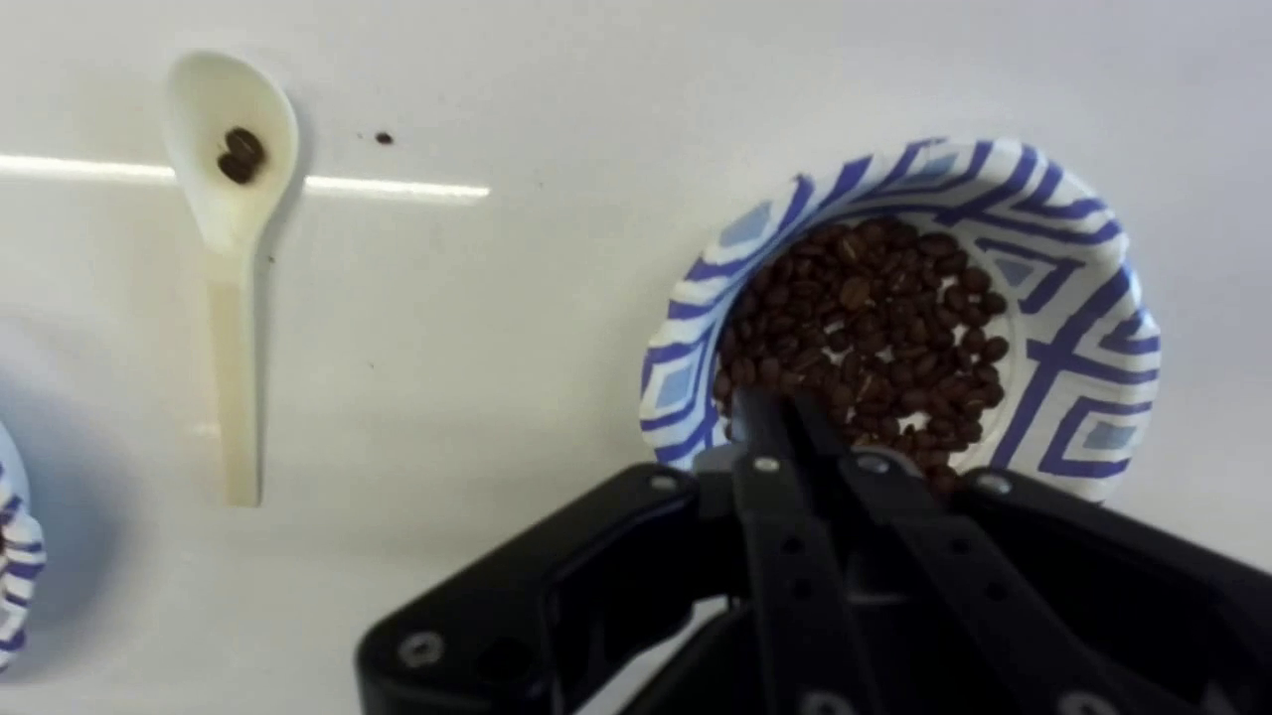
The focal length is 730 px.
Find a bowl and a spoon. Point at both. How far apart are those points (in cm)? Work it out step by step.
Bowl: at (982, 190), depth ≈ 19.8 cm
Spoon: at (223, 97), depth ≈ 20.4 cm
Difference in the image plane ≈ 21.1 cm
Depth difference = 20.4 − 19.8 = 0.6 cm
Total distance = √(difference in the image plane² + depth difference²) = √(21.1² + 0.6²) = 21.1 cm
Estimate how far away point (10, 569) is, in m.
0.22
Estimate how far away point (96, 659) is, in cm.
27.7
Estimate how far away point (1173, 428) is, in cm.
25.9
